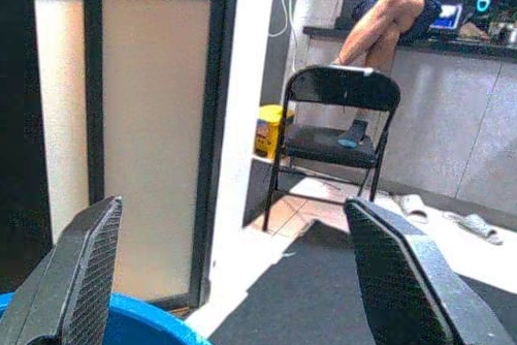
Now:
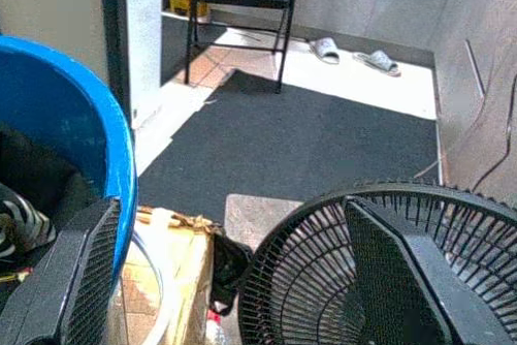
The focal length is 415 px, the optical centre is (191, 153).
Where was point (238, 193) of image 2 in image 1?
out of view
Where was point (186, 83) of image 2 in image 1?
[264, 230]
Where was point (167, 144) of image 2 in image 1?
[242, 298]
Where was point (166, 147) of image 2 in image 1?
[241, 302]
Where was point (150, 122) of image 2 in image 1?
[226, 272]
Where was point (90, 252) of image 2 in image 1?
on the gripper
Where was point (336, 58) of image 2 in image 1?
[425, 217]
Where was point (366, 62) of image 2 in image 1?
[459, 224]
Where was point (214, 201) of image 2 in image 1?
out of view
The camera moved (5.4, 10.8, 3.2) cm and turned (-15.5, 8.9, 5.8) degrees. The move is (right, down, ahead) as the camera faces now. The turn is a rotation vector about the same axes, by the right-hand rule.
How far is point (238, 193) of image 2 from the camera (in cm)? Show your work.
In image 1: out of view, so can't triangulate
Depth by eye ≈ 110.8 cm
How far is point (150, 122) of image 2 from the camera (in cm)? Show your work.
In image 1: (226, 272)
Lens distortion: small
Corrected for the turn = (226, 272) rotated by (15.5, -8.9, -5.8) degrees = (167, 156)
Shift in y = 156 - 122 = 34 px
Pixels from centre = 156 - 153 = 3 px
Depth = (focal length · move down - pixels from centre · move ahead) / shift = (415 · 10.8 - 3 · 3.2) / 34 = (4482 - 9.6) / 34 = 4472.4 / 34 = 131.5 cm
